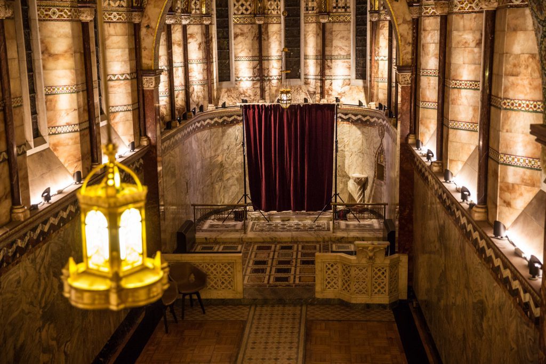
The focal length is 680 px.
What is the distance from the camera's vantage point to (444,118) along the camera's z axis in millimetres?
9773

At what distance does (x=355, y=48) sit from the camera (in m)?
16.1

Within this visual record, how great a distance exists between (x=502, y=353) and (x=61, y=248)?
5284mm

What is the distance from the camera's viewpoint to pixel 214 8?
1584 cm

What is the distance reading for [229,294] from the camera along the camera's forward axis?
11.6 m

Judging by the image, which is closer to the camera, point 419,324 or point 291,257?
point 419,324

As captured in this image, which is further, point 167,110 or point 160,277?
point 167,110

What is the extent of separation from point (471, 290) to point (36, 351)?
190 inches

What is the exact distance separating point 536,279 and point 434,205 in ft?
14.0

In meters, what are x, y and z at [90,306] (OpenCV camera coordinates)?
(-0.98, 0.67, 3.67)

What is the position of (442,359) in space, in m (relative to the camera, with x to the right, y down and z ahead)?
(2.26, 2.36, 9.09)

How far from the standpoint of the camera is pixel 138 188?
386 centimetres

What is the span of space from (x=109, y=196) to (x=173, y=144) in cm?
937

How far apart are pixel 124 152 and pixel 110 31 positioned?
6.60 feet

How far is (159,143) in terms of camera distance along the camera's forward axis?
1205 centimetres

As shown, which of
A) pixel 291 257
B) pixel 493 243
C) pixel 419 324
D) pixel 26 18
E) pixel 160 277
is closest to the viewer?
pixel 160 277

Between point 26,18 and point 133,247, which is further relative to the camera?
point 26,18

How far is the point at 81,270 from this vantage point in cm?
380

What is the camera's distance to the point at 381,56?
48.7ft

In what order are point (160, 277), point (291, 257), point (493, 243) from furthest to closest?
point (291, 257)
point (493, 243)
point (160, 277)

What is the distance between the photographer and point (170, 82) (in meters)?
13.7

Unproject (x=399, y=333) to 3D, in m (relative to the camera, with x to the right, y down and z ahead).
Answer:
(1.94, 2.33, 10.52)

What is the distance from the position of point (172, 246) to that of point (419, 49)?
5.95 m
